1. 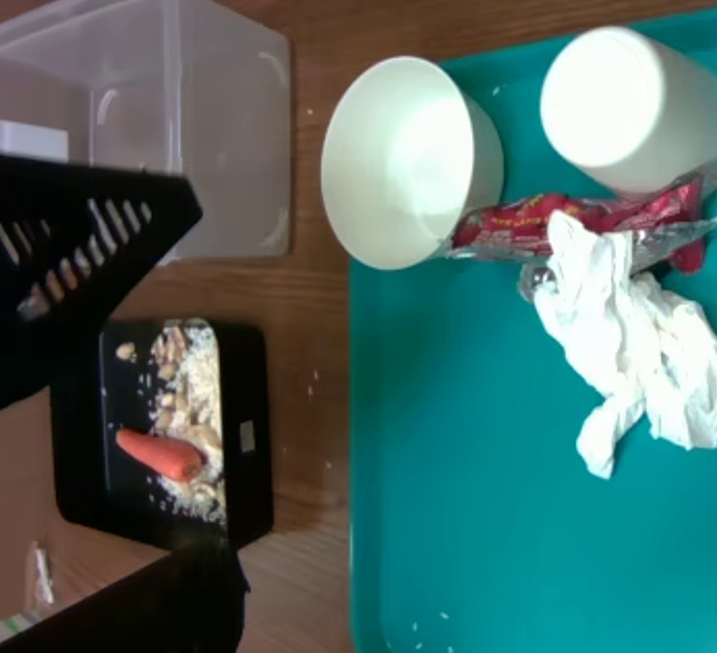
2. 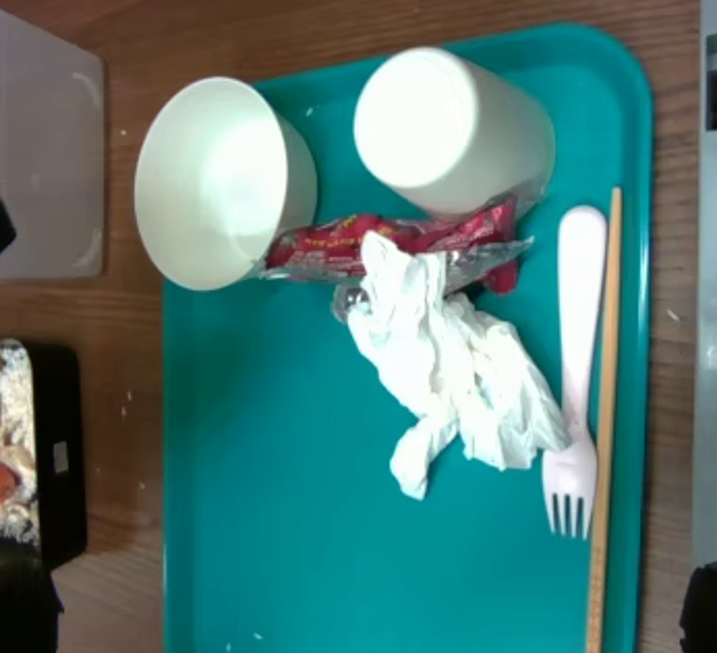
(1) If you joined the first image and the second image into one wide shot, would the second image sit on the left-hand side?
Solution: no
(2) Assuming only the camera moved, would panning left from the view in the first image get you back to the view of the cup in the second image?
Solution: no
